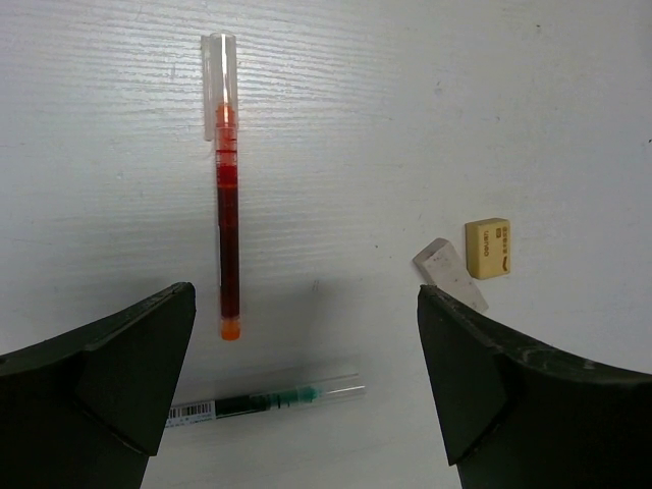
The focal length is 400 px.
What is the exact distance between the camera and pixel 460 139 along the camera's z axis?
22.0 centimetres

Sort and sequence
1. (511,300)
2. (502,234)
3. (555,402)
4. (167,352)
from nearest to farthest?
(555,402) < (167,352) < (502,234) < (511,300)

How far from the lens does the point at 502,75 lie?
8.61 inches

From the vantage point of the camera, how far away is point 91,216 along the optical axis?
0.177m

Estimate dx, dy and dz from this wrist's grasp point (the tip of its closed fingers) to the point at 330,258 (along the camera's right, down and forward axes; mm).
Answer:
(12, -12, 64)

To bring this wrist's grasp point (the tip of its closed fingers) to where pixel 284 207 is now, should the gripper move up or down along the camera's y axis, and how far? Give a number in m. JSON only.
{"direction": "up", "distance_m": 0.037}

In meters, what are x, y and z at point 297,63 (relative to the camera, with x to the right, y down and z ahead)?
(-0.010, -0.087, 0.188)

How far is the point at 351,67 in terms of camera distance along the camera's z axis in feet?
0.641

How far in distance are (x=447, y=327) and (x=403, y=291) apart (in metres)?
0.116

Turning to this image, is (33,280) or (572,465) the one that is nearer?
(572,465)

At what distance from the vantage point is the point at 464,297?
0.229 meters

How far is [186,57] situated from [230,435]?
19.2 cm

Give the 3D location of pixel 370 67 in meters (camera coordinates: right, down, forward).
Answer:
(0.026, -0.090, 0.198)

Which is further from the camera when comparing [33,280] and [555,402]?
[33,280]

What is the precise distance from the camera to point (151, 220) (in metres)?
0.184

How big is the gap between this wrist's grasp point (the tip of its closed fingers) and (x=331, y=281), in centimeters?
6.8

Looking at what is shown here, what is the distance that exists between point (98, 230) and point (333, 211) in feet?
0.366

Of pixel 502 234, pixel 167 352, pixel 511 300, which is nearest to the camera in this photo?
pixel 167 352

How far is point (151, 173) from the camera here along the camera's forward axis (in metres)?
0.180

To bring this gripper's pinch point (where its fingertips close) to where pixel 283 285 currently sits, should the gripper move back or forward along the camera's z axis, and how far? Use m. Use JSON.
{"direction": "forward", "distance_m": 0.059}

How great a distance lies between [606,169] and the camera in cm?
25.3

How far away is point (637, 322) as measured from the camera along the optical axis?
11.42 inches

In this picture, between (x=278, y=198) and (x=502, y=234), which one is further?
(x=502, y=234)

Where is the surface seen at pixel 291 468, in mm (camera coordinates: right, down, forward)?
(-16, 129, 234)

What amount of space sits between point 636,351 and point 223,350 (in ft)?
0.989

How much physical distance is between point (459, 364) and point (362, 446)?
6.63 inches

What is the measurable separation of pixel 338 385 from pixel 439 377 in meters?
0.119
